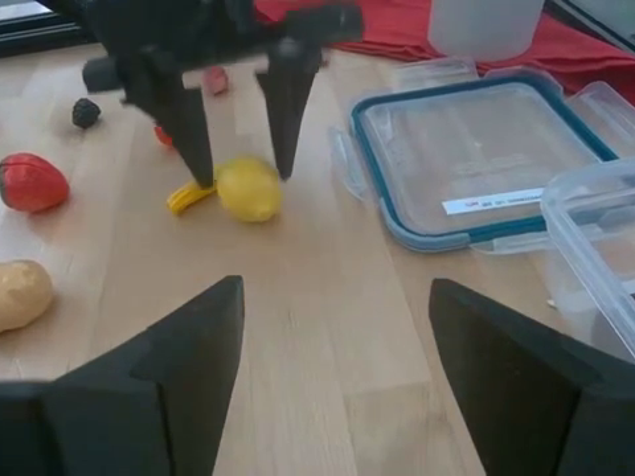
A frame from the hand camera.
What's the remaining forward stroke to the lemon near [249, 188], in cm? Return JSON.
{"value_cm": 17.4}
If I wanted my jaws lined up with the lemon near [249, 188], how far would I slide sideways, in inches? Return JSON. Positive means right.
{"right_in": -1.7}
